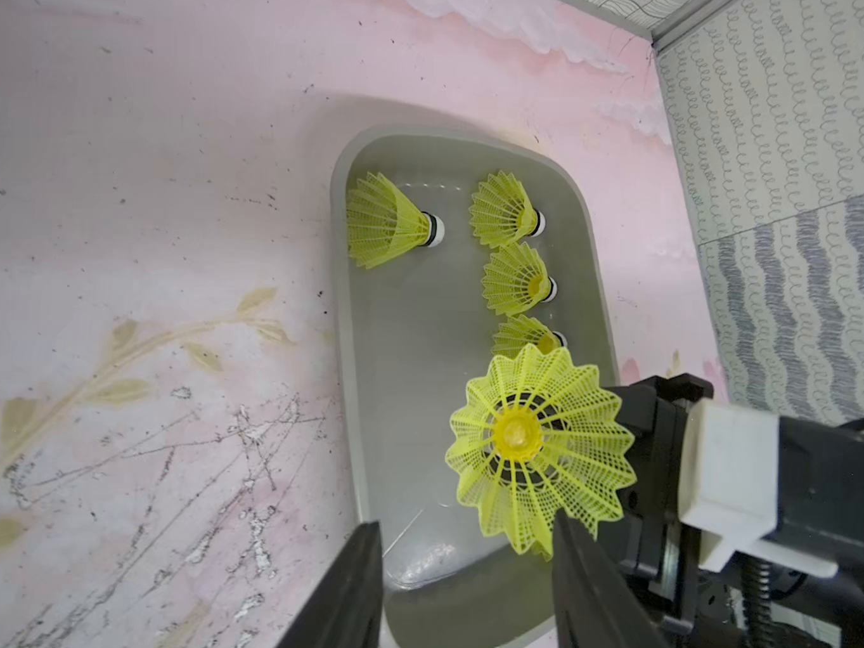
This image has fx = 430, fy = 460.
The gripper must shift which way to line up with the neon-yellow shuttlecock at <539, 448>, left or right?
Right.
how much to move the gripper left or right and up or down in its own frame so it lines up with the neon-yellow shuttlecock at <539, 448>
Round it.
0.02 metres right and 0.02 metres down.
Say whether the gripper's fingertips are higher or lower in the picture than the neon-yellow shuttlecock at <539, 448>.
Lower.
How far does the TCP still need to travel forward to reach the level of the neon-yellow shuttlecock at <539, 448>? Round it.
0.05 metres.
